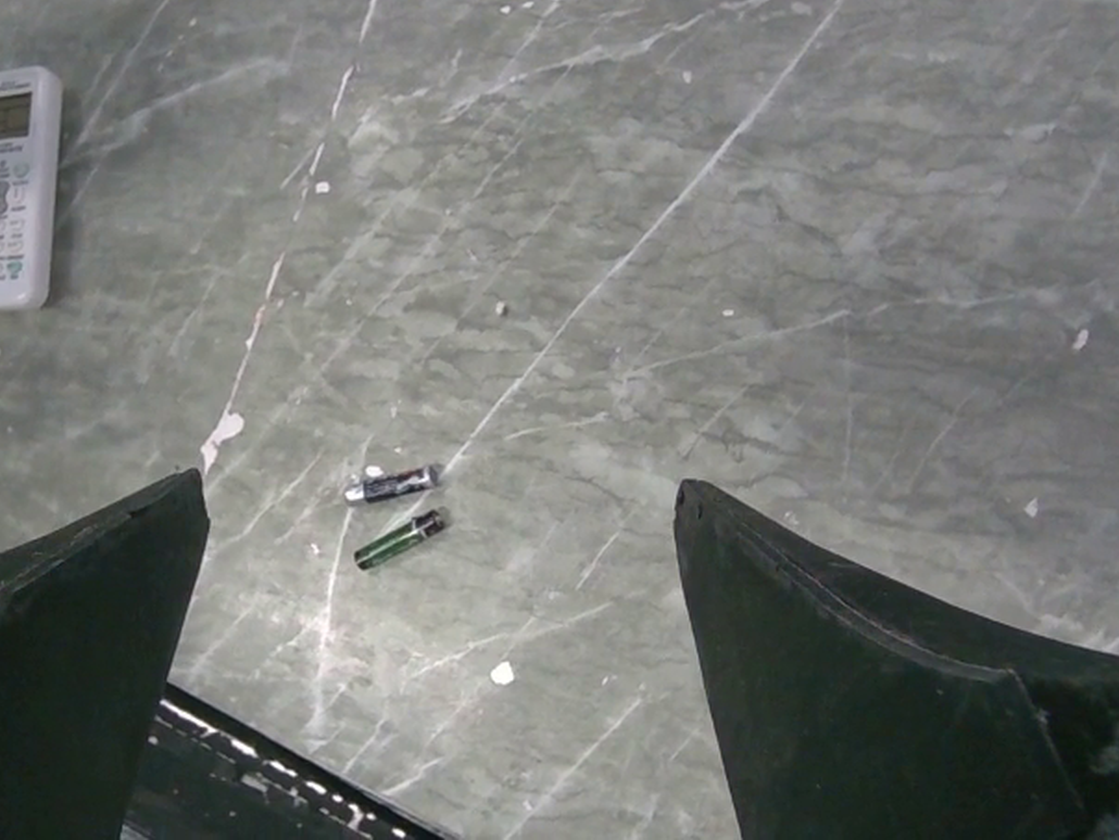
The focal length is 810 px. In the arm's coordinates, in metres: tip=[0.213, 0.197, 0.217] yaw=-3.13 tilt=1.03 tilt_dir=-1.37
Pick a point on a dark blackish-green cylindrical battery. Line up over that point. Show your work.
Dark blackish-green cylindrical battery: at (421, 525)
Spot straight below the gripper: (601, 495)
Error right in the image ≈ -0.077 m
Error up in the image ≈ -0.014 m
Image right, in the arm's axes = (cos(yaw), sin(yaw)) = (cos(-3.13), sin(-3.13)) = (-1.000, -0.012)
Image up, in the arm's axes = (-sin(yaw), cos(yaw)) = (0.012, -1.000)
Move = error right × image right + error up × image up = -0.077 × (-1.000, -0.012) + (-0.014) × (0.012, -1.000) = (0.077, 0.015) m
New position = tip + move = (0.213, 0.197) + (0.077, 0.015) = (0.290, 0.212) m
Distance to move = √(0.077² + 0.015²) = 0.078 m
Lined up before moving (within 0.02 m)? 0.078 ≥ 0.02, so no
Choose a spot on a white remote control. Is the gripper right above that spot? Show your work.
White remote control: at (8, 247)
Spot straight below the gripper: (601, 495)
Error right in the image ≈ -0.302 m
Error up in the image ≈ 0.128 m
Image right, in the arm's axes = (cos(yaw), sin(yaw)) = (cos(-3.13), sin(-3.13)) = (-1.000, -0.012)
Image up, in the arm's axes = (-sin(yaw), cos(yaw)) = (0.012, -1.000)
Move = error right × image right + error up × image up = -0.302 × (-1.000, -0.012) + 0.128 × (0.012, -1.000) = (0.304, -0.124) m
New position = tip + move = (0.213, 0.197) + (0.304, -0.124) = (0.517, 0.073) m
Distance to move = √(0.304² + (-0.124)²) = 0.328 m
Lined up (within 0.02 m)? 0.328 ≥ 0.02, so no
